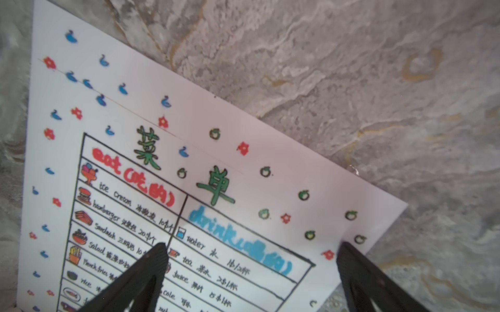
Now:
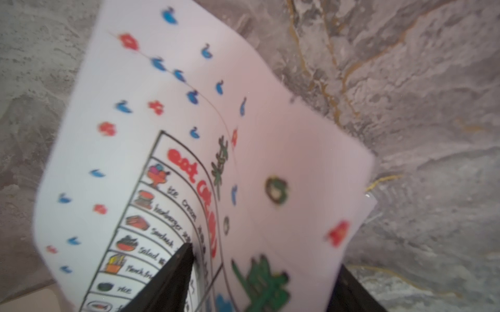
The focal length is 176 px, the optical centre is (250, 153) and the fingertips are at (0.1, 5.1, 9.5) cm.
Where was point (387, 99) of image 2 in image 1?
[209, 71]
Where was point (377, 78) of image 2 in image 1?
[195, 55]
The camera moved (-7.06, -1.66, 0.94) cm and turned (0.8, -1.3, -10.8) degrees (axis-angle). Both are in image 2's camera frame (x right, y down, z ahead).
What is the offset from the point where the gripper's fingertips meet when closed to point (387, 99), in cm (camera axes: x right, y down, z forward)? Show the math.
Same point in image 1: (209, 71)
Lens distortion: small
With the camera's turn undone = (209, 71) rotated by (-0.8, 1.3, 10.8) degrees = (229, 69)
Parallax in x = 229 - 387 = -158 px
Pixels from centre = 229 - 250 = -21 px
Depth = (focal length * move right - pixels from centre * move ahead) / parallax = (176 * (-7.06) - (-21) * 0.94) / (-158) = (-1242.56 - (-19.74)) / (-158) = -1222.82 / (-158) = 7.7 cm
Right of the camera ≈ 6.1 cm
Down from the camera ≈ -2.2 cm
Offset = (right, down, depth) - fingertips = (6.1, -2.2, 7.7) - (0.1, 5.1, 9.5) = (6.0, -7.3, -1.8) cm
Between the fingers? no
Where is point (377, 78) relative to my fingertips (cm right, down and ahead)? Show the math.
Same point in image 1: (195, 55)
Lens distortion: small
With the camera's turn undone = (195, 55) rotated by (-0.8, 1.3, 10.8) degrees = (219, 51)
Parallax in x = 219 - 377 = -158 px
Pixels from centre = 219 - 250 = -31 px
Depth = (focal length * move right - pixels from centre * move ahead) / parallax = (176 * (-7.06) - (-31) * 0.94) / (-158) = (-1242.56 - (-29.14)) / (-158) = -1213.42 / (-158) = 7.7 cm
Right of the camera ≈ 5.6 cm
Down from the camera ≈ -3.0 cm
Offset = (right, down, depth) - fingertips = (5.6, -3.0, 7.7) - (0.1, 5.1, 9.5) = (5.5, -8.1, -1.8) cm
Between the fingers? no
